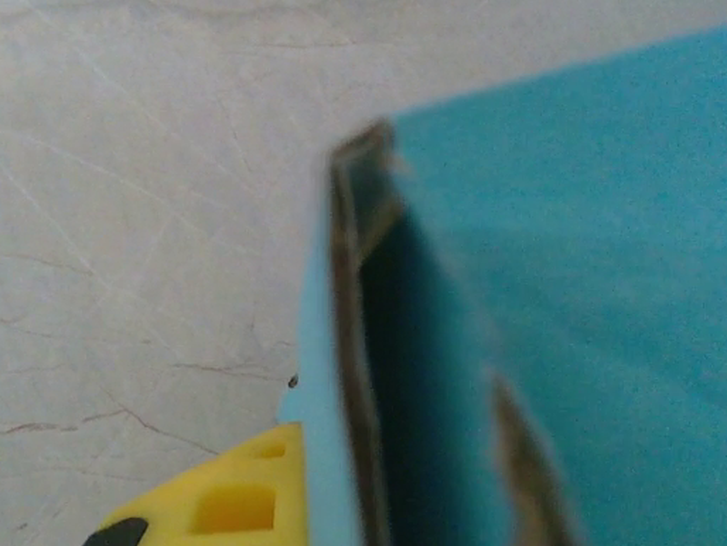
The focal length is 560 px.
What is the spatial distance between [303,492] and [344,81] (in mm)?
131

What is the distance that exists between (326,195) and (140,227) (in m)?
0.052

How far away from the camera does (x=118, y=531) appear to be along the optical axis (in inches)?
2.36

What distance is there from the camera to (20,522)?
0.125m

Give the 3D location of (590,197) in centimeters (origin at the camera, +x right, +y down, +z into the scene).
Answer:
(7.1, -2.4, 17.8)

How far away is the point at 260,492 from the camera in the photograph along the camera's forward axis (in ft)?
0.232

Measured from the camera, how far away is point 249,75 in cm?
16.1

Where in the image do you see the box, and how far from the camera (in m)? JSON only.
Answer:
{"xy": [614, 260], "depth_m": 0.175}

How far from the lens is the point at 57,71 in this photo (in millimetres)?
149

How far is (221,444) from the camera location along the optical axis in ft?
0.455

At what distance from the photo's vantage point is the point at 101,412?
0.134 m

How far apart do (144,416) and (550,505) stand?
0.359ft

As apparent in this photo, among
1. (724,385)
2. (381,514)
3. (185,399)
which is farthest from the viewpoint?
(724,385)

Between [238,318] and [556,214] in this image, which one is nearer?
[238,318]

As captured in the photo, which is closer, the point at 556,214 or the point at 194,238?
the point at 194,238

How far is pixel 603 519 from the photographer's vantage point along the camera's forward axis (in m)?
0.157

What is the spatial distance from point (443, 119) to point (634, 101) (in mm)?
68

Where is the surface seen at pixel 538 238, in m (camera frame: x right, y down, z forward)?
(0.053, -0.011, 0.172)
